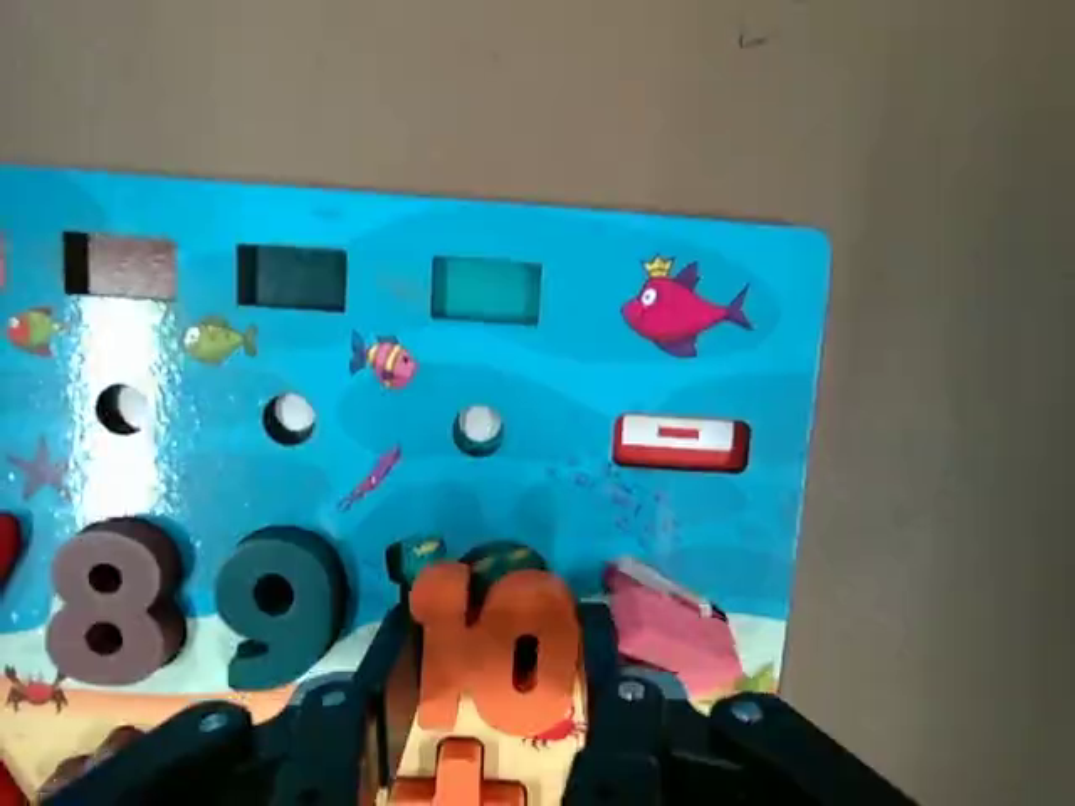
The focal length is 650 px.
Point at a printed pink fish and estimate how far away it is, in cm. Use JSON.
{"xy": [387, 356], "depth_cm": 15.4}
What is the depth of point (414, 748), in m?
0.168
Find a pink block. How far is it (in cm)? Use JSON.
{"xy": [662, 630], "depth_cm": 15.7}
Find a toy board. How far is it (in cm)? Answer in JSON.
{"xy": [262, 382], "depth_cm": 15.3}
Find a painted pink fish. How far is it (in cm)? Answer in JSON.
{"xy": [665, 314], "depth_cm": 15.6}
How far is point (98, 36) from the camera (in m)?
0.145
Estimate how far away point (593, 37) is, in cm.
14.9
